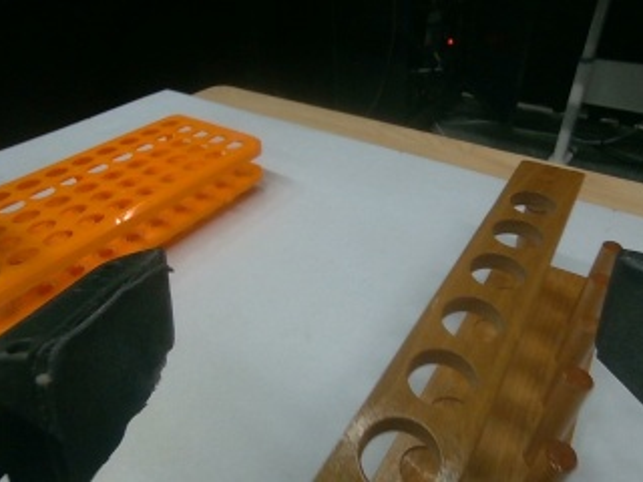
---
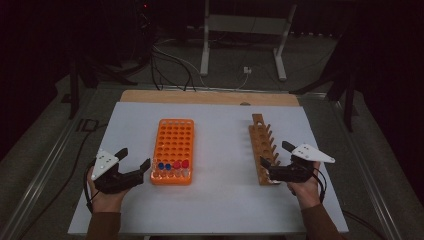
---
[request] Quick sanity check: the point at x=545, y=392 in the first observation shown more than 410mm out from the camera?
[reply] No
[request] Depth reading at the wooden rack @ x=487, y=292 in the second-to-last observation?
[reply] ~168mm
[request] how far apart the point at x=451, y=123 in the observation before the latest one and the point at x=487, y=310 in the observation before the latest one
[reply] ~1984mm
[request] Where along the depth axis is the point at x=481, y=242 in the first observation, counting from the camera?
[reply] ~195mm
